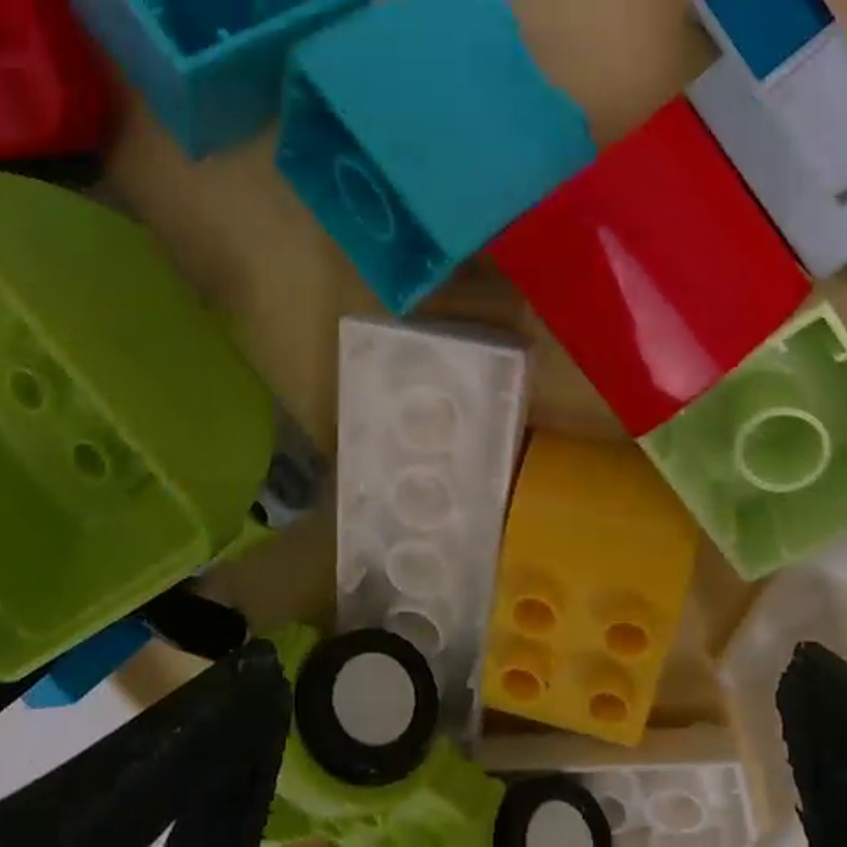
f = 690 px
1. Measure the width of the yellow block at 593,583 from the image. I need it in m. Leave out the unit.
0.031
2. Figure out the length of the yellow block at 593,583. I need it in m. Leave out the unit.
0.056
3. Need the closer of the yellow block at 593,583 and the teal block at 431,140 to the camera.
teal block
